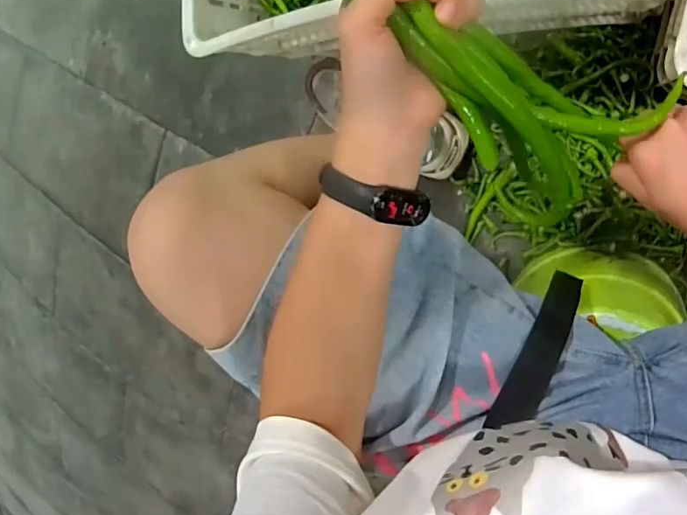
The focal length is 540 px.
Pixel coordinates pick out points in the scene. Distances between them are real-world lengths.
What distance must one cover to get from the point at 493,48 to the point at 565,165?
0.283ft

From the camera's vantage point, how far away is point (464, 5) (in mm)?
272

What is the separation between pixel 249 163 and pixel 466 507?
11.91 inches

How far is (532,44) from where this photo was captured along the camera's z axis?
65.3cm

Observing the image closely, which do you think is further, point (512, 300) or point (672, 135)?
point (512, 300)

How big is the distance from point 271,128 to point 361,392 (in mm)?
611

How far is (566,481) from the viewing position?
24.8 centimetres

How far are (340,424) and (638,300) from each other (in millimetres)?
372

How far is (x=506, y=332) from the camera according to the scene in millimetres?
420

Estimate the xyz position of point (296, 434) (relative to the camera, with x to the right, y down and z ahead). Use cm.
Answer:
(-3.3, 10.5, 31.7)

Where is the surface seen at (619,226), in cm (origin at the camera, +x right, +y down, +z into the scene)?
(35.0, -4.4, 62.3)

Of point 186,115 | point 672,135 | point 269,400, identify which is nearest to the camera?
point 672,135

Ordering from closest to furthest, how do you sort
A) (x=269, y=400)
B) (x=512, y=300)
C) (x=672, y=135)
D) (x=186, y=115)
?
(x=672, y=135) < (x=269, y=400) < (x=512, y=300) < (x=186, y=115)

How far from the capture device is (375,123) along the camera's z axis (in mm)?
291

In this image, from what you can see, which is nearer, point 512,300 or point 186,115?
point 512,300

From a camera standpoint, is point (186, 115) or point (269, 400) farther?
point (186, 115)

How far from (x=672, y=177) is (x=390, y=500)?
261 mm

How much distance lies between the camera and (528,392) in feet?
1.27

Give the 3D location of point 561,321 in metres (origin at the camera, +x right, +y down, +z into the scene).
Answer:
(0.187, 0.056, 0.435)

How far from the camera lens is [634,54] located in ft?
1.96

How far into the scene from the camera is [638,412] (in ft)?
1.12

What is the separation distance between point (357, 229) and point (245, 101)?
2.140ft

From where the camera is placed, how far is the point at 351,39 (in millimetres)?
259
